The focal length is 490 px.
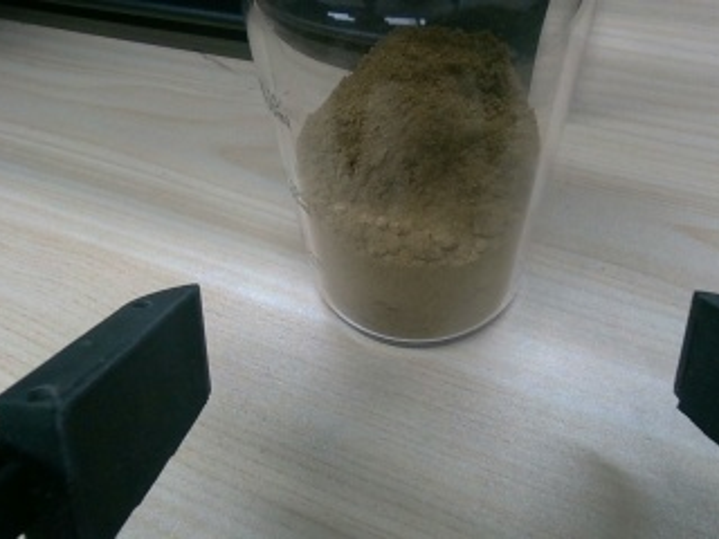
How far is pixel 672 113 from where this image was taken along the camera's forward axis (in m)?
0.21

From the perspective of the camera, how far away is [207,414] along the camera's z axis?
14.0 cm

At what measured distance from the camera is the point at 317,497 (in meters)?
0.12

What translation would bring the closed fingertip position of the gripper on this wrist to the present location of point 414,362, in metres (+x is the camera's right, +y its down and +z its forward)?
(0.000, 0.021, 0.034)

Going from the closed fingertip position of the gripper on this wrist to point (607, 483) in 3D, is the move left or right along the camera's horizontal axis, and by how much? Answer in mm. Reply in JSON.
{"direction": "right", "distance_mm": 46}

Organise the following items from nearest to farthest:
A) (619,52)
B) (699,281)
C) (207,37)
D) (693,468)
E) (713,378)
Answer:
(713,378), (693,468), (699,281), (619,52), (207,37)

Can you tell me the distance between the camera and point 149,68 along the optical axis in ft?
0.88

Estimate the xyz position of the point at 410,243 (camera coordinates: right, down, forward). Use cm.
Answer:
(1.3, -0.6, 11.9)

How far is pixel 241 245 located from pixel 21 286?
0.08m

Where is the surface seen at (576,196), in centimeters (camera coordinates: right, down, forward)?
(8.3, -2.8, 18.2)

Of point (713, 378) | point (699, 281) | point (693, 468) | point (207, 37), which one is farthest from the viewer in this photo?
point (207, 37)

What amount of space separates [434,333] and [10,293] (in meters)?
0.15

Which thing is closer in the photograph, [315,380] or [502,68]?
[502,68]

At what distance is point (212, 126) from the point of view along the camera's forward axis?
0.23 m

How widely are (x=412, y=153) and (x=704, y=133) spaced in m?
0.17

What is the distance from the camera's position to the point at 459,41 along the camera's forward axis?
84 millimetres

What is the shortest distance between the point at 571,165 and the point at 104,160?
0.650 feet

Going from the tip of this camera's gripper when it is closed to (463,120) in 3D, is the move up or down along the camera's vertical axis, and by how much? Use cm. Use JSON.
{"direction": "up", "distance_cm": 3.6}

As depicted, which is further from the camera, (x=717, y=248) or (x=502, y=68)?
(x=717, y=248)

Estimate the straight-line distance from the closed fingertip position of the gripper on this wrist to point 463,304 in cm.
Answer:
2.8

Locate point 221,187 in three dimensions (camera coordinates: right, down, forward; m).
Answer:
(-0.055, -0.033, 0.202)

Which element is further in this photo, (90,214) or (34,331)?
(90,214)

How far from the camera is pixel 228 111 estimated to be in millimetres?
236

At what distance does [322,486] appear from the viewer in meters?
0.12

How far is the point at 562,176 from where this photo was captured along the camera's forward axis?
190 mm

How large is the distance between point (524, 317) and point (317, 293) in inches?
2.66
